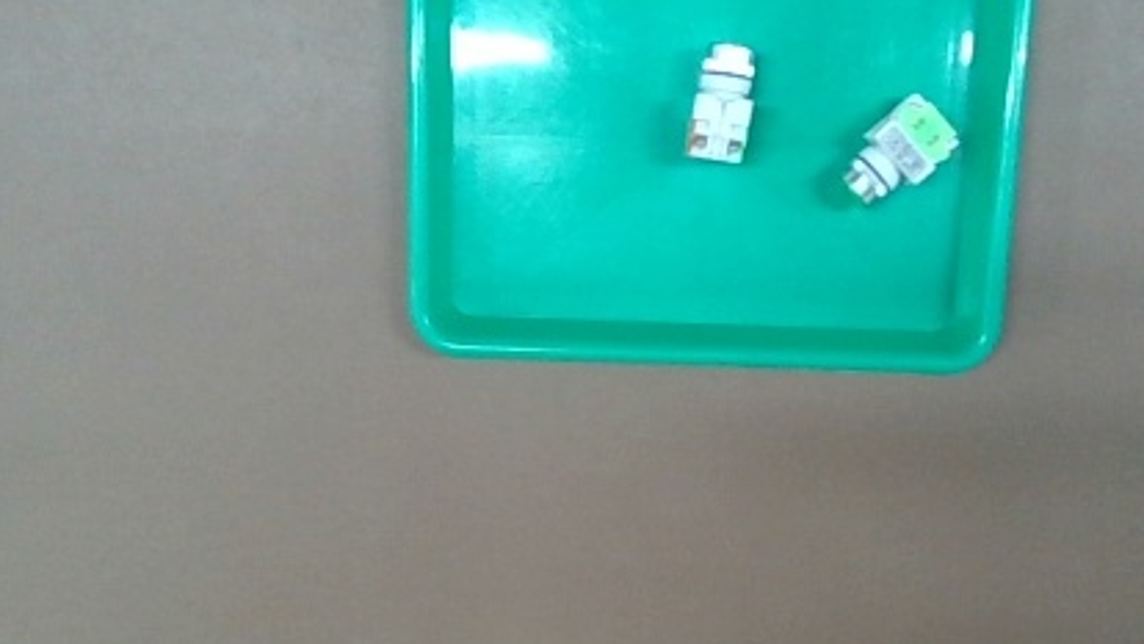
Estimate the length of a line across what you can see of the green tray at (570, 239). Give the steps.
Real span ≈ 33.6 cm
Edge pixels: (411, 125), (1018, 140)
Span in the image = √((1018 - 411)² + (140 - 125)²) = 607 px
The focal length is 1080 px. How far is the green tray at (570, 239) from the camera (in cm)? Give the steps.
Distance from the camera = focal length × real span / span in the image = 1080 × 33.6 / 607 = 59.8 cm
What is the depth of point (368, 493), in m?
0.664
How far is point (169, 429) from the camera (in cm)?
65.9
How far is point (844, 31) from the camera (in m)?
0.601
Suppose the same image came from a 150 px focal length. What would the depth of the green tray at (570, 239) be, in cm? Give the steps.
Distance from the camera = focal length × real span / span in the image = 150 × 33.6 / 607 = 8.3 cm
